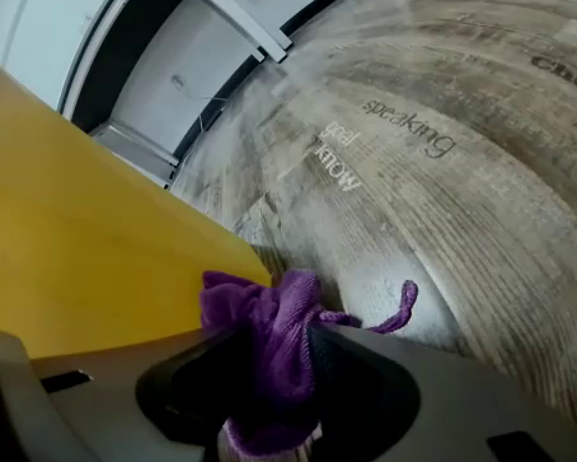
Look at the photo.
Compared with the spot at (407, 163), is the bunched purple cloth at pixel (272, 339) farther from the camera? Nope
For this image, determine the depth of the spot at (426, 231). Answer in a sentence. From where the picture was taken, the spot at (426, 231) is about 0.107 m away.
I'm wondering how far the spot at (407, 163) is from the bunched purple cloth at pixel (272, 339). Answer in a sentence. As the crow flies, the bunched purple cloth at pixel (272, 339) to the spot at (407, 163) is 0.154 m.
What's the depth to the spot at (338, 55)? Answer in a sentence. Seen from the camera, the spot at (338, 55) lies at a depth of 0.307 m.
